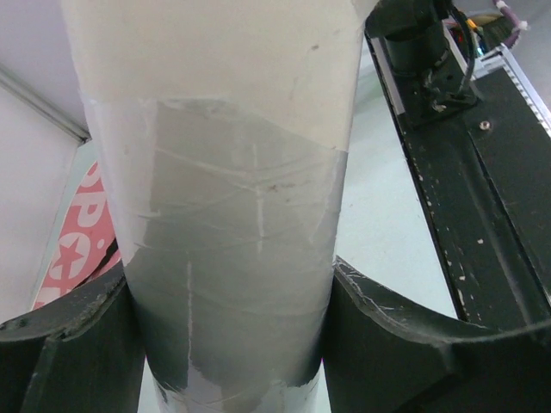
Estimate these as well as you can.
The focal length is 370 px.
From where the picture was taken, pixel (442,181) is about 0.40m away.
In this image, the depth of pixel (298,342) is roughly 0.10m.
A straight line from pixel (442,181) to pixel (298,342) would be 0.35m long.
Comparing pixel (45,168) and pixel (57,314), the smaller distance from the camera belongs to pixel (57,314).
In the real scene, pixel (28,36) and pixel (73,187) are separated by 0.32m, point to point.
